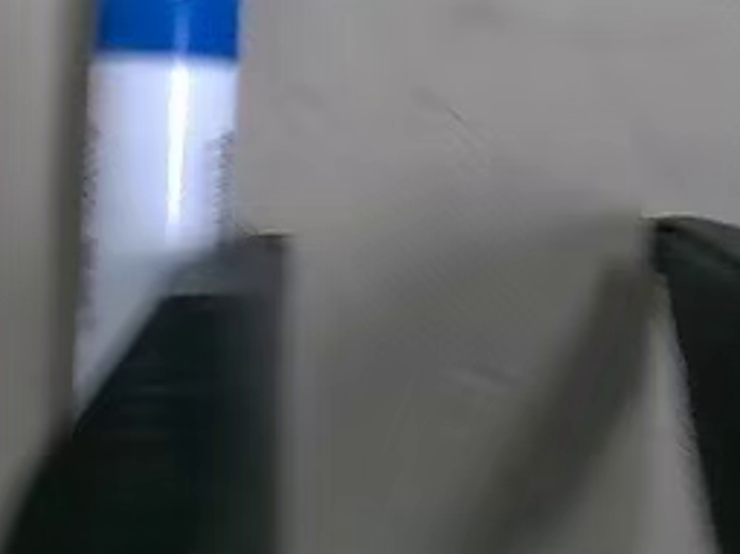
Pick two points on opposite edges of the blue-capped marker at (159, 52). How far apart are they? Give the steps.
Real size ≈ 1.3 cm
Edges: (95, 49), (237, 57)
Size in the image = √((237 - 95)² + (57 - 49)²) = 142 px
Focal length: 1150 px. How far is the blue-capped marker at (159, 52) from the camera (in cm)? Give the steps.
Distance from the camera = focal length · real size / size in the image = 1150 · 1.3 / 142 = 10.5 cm
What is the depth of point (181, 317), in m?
0.093
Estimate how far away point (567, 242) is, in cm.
11.0
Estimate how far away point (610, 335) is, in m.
0.112
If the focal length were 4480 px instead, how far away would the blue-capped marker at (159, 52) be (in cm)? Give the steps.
Distance from the camera = focal length · real size / size in the image = 4480 · 1.3 / 142 = 41.0 cm
